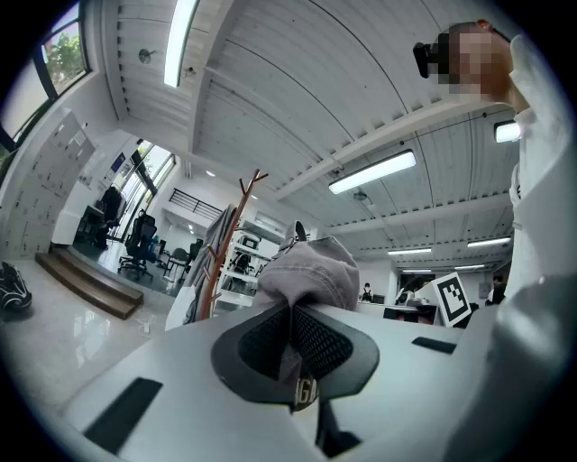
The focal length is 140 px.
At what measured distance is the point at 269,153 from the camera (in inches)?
80.37

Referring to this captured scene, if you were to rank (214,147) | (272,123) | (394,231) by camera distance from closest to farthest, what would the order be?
(272,123), (214,147), (394,231)

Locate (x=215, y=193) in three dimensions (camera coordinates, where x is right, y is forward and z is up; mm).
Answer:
(-4064, 6965, 2117)

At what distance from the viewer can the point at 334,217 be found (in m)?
3.42

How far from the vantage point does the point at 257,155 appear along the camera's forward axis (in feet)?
6.99

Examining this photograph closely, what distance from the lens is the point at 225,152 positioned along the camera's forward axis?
84.79 inches

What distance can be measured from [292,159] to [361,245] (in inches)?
161.75

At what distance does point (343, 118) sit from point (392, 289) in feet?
20.66

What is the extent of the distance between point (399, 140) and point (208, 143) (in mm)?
2926

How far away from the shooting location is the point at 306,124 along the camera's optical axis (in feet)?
4.72

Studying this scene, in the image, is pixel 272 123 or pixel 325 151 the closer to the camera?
pixel 272 123

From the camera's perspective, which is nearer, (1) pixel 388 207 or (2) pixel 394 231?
(1) pixel 388 207

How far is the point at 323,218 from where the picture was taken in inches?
143.77

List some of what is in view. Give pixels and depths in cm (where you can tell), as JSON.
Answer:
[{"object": "cap", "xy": [310, 272]}, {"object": "coat rack", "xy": [223, 244], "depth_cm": 64.1}]

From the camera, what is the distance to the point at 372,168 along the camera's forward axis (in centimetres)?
138.0

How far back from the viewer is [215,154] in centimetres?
225.4

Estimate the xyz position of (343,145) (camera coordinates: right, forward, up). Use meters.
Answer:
(0.739, 1.587, 1.151)

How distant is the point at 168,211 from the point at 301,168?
7.53 meters
